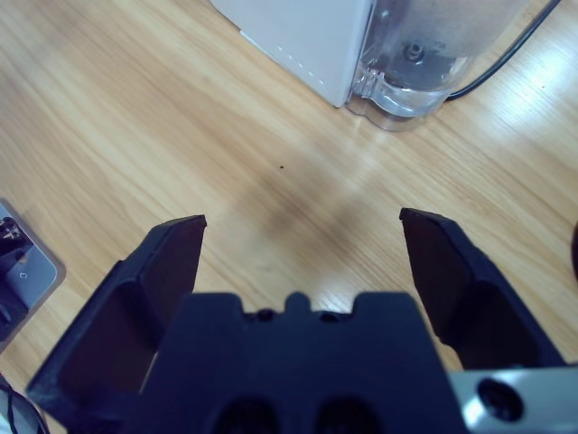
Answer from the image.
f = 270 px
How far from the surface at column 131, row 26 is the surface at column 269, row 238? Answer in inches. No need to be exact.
10 inches

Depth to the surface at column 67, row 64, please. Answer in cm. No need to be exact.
26 centimeters

